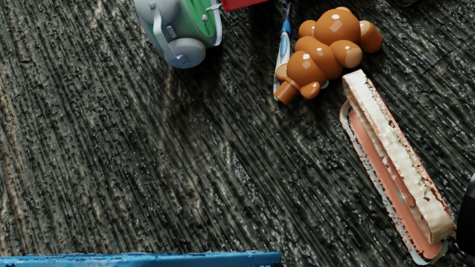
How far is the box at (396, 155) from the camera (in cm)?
55.6
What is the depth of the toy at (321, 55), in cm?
66.4
